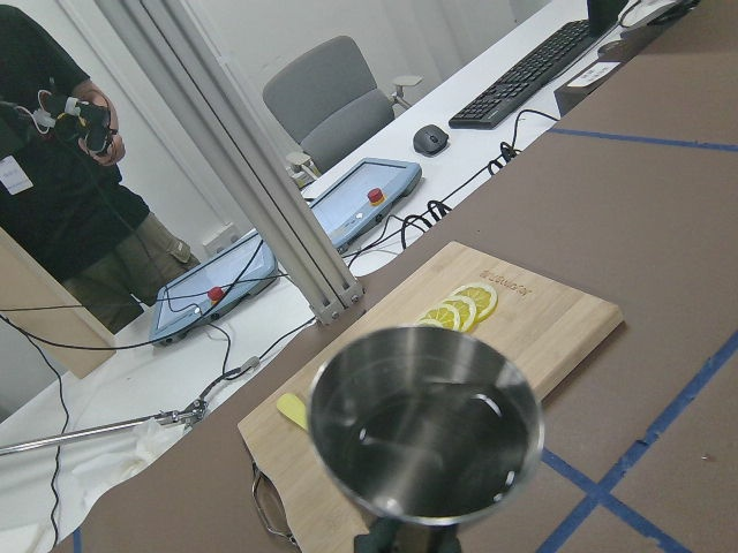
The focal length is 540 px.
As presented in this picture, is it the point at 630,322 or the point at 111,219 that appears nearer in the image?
the point at 630,322

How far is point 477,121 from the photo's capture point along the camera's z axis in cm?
115.0

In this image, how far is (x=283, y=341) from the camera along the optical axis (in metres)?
0.90

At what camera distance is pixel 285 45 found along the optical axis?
247.0 cm

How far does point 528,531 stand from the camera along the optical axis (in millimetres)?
371

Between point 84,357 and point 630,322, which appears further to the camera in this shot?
point 84,357

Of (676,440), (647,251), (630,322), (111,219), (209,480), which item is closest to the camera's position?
(676,440)

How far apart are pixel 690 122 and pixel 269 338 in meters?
0.69

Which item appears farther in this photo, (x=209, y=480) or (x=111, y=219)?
(x=111, y=219)

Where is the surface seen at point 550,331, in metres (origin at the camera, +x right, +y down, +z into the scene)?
(0.160, 0.046, 0.475)

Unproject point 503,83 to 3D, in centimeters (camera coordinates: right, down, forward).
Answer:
(30.7, -45.1, 123.3)

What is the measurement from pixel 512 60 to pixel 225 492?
1230mm

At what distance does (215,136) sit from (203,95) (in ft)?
0.13

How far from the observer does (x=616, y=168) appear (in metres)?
0.63

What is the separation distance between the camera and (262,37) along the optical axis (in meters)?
2.41

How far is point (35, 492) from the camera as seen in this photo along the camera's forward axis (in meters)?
0.90

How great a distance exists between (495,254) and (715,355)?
26.3 centimetres

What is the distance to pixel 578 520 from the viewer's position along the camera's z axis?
36.2 cm

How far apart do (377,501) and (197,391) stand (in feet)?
2.43

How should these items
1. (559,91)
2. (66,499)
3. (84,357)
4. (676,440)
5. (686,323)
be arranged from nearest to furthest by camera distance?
(676,440) < (686,323) < (66,499) < (559,91) < (84,357)

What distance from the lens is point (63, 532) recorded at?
78.8 centimetres

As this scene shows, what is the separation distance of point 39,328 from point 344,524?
926 millimetres

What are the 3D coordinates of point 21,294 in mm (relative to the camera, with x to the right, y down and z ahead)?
(-685, 29, 1052)
